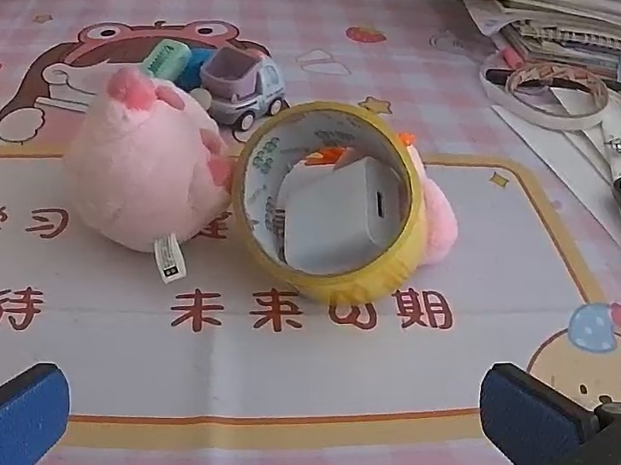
With the pink plush toy as the fixed target, is the small toy truck moved down or up in the image?
down

To get the yellow tape roll over to the pink plush toy, would it have to go right or left in the image?
left

Can you tell me if the small toy truck is right or left of the pink plush toy in this shot?
right

Down or up: in the picture, where is the small toy truck compared with the yellow tape roll?
up

Is the pink plush toy too wide for a parallel gripper with a 0.1 metres stroke?
No

